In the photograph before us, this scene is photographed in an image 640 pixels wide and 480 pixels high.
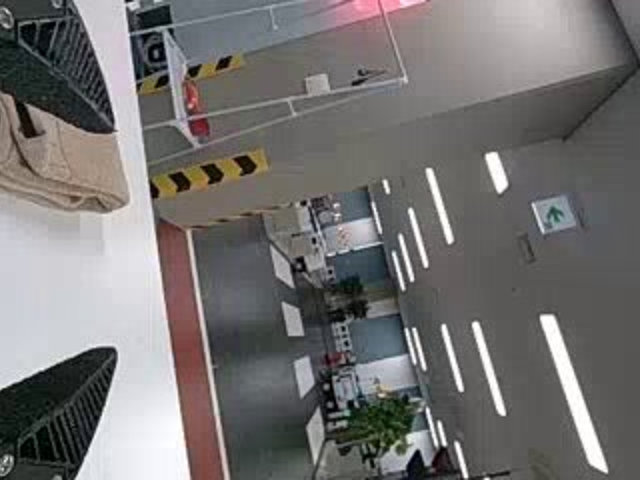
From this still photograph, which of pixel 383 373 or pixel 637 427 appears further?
pixel 383 373

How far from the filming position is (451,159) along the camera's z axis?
291.2cm

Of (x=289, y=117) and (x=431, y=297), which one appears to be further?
(x=431, y=297)

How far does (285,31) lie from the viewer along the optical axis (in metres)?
2.465

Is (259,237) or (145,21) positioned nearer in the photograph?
(145,21)

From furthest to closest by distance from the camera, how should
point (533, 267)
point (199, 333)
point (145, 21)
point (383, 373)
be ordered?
point (383, 373) → point (533, 267) → point (199, 333) → point (145, 21)

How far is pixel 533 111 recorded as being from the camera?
2464 mm

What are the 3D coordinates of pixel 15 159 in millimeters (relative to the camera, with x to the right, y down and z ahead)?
(-239, -64, 320)

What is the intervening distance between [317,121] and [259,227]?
4.361 meters

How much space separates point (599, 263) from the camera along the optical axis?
2960 mm

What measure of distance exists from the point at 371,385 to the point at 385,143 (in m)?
8.195

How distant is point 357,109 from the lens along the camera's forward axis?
2.303 metres

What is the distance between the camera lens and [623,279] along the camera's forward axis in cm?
275.2

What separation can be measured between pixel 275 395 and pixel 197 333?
229.1 centimetres

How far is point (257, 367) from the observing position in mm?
4368

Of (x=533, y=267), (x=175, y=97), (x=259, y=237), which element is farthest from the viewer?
(x=259, y=237)

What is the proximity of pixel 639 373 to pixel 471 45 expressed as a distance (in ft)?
7.376

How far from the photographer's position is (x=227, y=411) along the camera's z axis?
3.169 m

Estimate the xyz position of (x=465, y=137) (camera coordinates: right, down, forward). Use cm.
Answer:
(84.7, -60.7, 262.3)

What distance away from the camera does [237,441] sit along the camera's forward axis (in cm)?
322.4

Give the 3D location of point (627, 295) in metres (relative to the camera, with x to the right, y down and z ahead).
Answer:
(1.851, 0.333, 2.763)

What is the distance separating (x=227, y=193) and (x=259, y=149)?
40.0cm

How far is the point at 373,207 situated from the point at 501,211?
553.0 cm
